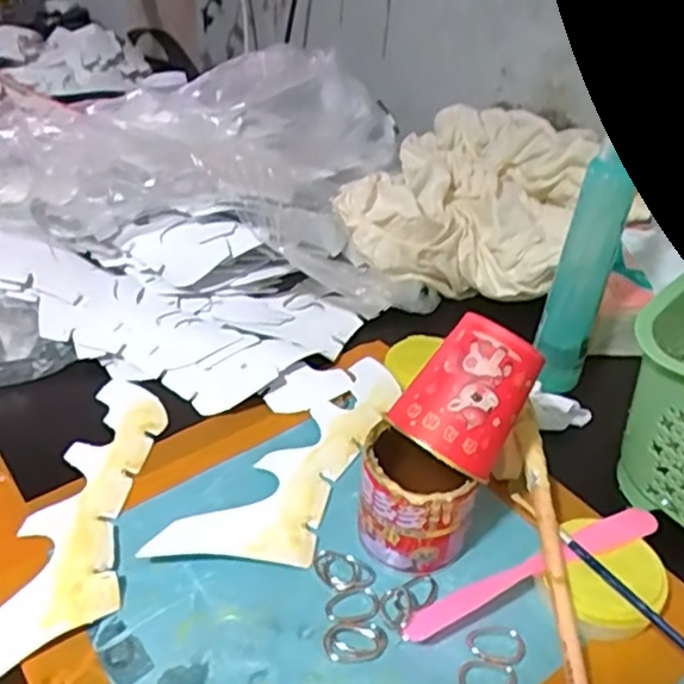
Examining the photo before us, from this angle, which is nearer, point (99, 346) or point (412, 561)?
point (412, 561)

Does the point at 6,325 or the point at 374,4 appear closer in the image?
the point at 6,325

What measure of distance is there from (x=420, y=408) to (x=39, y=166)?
1.072ft

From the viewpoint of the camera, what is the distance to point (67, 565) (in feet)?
1.244

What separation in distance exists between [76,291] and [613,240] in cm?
38.2

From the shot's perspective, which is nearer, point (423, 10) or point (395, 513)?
point (395, 513)

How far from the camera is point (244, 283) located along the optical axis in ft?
1.830

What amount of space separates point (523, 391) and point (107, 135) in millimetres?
337

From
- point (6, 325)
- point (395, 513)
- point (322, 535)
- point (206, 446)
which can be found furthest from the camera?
point (6, 325)

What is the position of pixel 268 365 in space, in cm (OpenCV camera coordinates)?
(-5.2, 1.7, 49.2)

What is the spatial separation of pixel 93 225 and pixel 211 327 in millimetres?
122

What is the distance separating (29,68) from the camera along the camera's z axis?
27.69 inches

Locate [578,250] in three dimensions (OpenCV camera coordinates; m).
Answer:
(0.154, -0.059, 0.448)

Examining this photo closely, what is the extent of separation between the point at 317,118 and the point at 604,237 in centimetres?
33.6

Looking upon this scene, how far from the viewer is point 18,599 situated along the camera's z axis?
36.8 cm

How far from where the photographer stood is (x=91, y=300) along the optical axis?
20.67 inches

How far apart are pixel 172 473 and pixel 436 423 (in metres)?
0.193

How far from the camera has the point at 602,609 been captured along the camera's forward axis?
36.0 cm

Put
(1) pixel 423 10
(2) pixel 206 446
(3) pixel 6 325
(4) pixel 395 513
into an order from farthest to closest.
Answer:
(1) pixel 423 10 → (3) pixel 6 325 → (2) pixel 206 446 → (4) pixel 395 513

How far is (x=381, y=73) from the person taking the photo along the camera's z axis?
2.475 feet

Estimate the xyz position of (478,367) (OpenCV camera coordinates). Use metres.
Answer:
(0.070, 0.013, 0.353)

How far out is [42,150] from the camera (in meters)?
0.469

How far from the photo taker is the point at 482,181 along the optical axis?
1.860 feet
